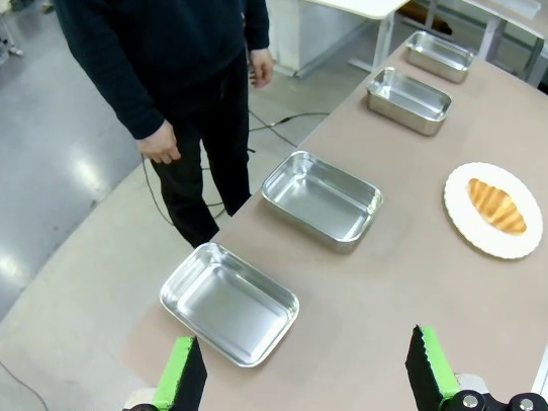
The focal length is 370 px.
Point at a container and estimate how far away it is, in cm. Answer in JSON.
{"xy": [230, 303], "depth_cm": 56.3}
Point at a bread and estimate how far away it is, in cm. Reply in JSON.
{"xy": [496, 203], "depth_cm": 60.1}
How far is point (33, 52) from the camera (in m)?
2.788
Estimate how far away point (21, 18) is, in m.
3.397
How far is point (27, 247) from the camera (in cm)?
168.7
